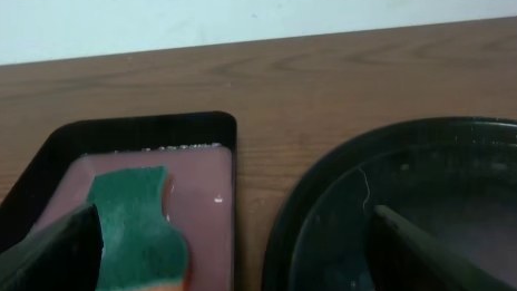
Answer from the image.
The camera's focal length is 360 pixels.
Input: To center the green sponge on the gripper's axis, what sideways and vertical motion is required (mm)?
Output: That's 59 millimeters left and 129 millimeters down.
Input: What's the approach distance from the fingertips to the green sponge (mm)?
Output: 101 millimeters or so.
